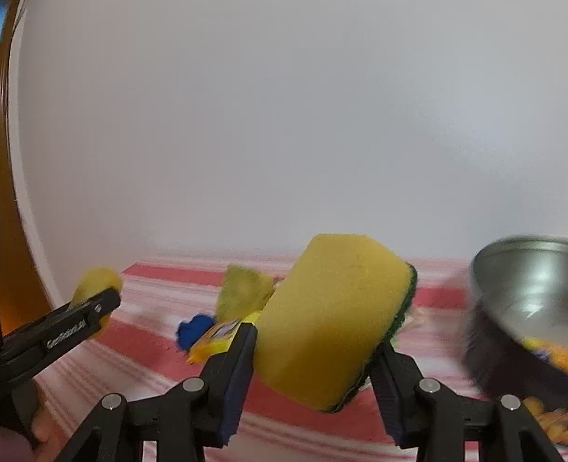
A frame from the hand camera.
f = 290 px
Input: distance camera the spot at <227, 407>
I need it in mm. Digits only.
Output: 67
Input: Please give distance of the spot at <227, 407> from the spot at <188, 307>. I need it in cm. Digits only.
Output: 34.5
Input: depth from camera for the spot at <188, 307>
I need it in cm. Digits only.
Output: 38.5
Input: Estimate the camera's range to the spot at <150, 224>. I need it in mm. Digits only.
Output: 594
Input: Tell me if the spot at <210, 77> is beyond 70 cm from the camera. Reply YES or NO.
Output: NO
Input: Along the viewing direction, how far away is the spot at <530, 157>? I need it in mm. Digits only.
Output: 273
